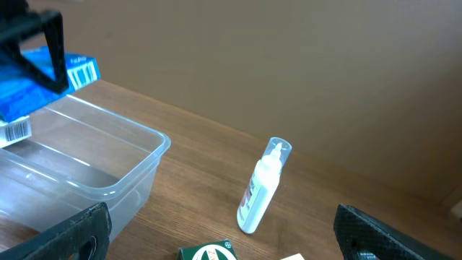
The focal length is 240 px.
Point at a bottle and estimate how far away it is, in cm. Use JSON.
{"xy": [263, 183], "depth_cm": 29.5}
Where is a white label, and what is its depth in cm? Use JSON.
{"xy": [247, 201], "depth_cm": 32.3}
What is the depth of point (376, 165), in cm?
60.6
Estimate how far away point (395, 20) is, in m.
0.468
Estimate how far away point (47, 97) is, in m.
0.237
